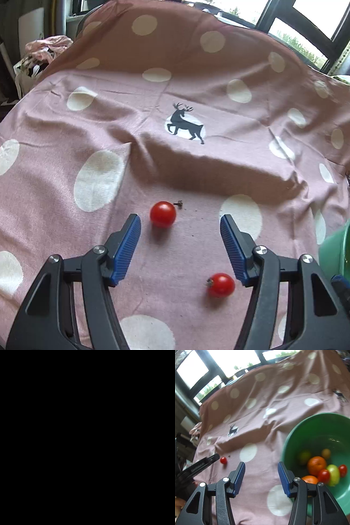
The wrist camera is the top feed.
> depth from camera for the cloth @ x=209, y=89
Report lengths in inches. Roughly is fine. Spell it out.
Twelve inches
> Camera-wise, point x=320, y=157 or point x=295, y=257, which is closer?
Point x=295, y=257
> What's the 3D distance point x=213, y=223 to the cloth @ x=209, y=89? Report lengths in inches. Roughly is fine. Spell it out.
Eleven inches
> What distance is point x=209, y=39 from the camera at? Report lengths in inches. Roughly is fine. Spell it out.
Twelve inches
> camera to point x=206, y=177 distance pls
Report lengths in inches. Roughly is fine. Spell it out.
Eight inches
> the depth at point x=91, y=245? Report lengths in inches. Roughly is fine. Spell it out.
Five inches
